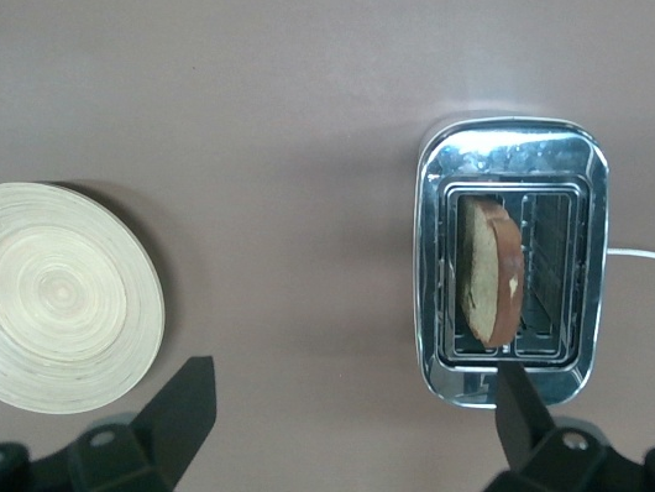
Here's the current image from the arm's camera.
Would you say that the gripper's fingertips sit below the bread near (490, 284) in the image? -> yes
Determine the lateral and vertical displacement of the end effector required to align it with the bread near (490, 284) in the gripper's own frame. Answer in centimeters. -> right 8.5 cm; down 2.8 cm
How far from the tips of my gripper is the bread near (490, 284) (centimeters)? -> ~20.9 cm
